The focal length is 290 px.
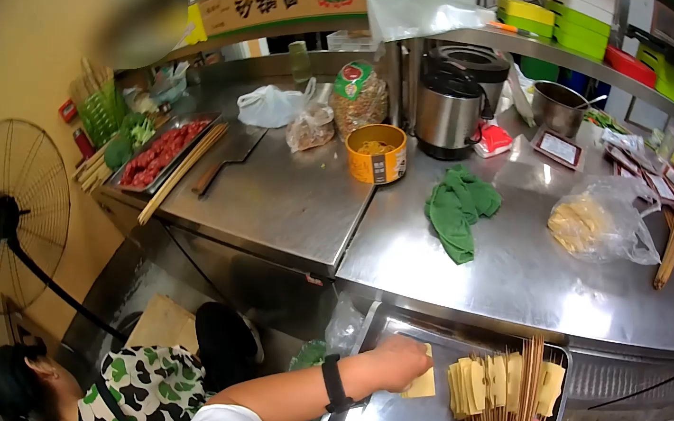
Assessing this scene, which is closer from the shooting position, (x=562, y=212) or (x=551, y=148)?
(x=562, y=212)

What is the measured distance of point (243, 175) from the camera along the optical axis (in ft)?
2.23

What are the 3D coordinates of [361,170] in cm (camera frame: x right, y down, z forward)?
(4.6, -7.8, 56.6)

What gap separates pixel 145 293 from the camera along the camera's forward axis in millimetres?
1541

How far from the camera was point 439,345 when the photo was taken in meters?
0.45

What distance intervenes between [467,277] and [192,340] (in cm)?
88.6

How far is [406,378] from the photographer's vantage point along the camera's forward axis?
337 mm

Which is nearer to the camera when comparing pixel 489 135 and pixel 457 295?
pixel 457 295

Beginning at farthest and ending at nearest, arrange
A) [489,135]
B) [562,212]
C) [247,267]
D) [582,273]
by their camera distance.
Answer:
1. [247,267]
2. [489,135]
3. [562,212]
4. [582,273]

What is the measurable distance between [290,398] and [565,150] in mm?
828

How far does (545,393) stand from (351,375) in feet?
1.07

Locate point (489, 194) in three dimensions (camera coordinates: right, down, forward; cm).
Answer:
(28.4, -3.4, 49.3)

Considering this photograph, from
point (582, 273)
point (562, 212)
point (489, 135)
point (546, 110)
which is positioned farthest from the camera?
point (546, 110)

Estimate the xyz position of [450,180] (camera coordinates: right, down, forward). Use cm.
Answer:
(20.2, -5.6, 49.5)

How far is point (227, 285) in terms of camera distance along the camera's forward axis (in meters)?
1.05

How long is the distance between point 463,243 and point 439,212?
0.07 metres

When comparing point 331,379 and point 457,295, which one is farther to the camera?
point 457,295

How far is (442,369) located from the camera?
41.5cm

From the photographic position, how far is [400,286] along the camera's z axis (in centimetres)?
43.2

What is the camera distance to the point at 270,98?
2.701 ft

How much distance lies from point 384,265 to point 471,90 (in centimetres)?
38.3

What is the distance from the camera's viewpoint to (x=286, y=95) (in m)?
0.82

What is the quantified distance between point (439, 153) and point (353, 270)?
34.5 centimetres
